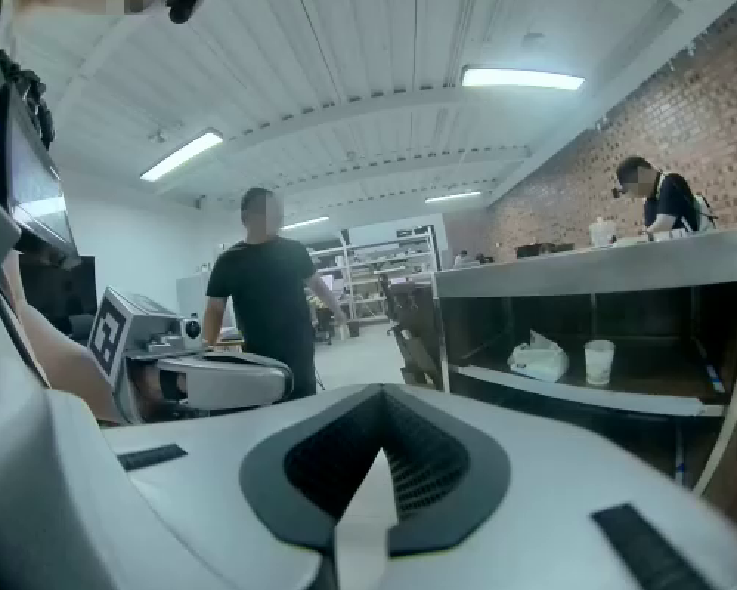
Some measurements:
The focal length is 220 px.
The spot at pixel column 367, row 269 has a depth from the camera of 409.5 centimetres.
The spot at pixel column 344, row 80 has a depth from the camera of 141.9 centimetres.
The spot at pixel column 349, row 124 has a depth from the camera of 204.5 centimetres.
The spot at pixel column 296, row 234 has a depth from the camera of 419.1 centimetres.
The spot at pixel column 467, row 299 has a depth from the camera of 72.6 centimetres.
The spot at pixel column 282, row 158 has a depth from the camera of 254.2 centimetres.
